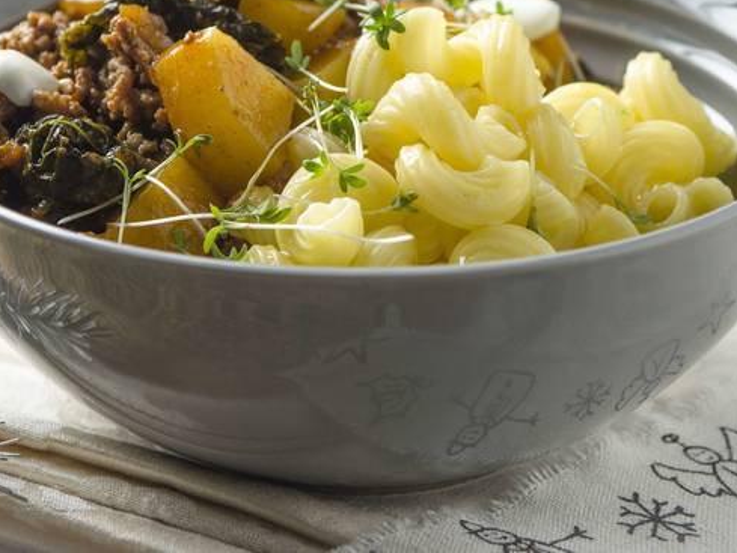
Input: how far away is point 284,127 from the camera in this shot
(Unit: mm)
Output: 425 millimeters
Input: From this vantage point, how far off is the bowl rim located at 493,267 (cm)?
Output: 36.6 centimeters
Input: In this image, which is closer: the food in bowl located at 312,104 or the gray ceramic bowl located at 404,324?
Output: the gray ceramic bowl
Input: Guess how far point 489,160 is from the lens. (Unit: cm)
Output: 40.3 centimeters
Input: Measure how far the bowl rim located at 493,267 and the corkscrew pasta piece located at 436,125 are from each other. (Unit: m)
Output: 0.047 meters
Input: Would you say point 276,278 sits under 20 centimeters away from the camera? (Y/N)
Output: N
